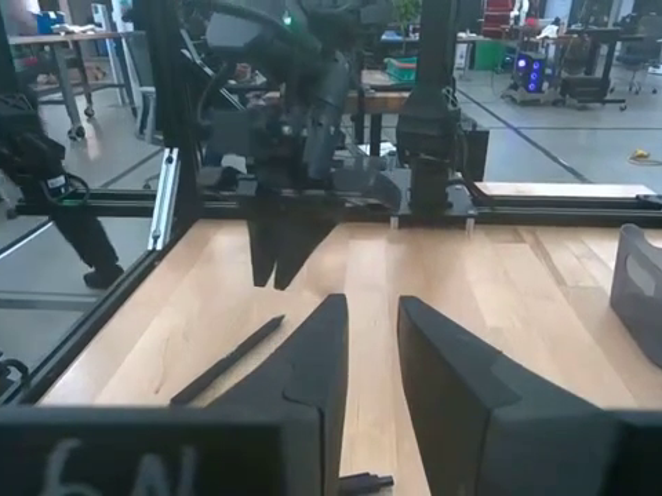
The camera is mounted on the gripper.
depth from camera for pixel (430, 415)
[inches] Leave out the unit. 3.3
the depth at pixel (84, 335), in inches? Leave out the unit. 16.8
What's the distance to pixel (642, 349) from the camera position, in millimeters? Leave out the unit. 394
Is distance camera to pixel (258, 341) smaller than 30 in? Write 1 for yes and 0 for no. 1
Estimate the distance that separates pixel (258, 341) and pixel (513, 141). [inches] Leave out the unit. 164.6
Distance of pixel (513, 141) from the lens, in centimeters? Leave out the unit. 406.5
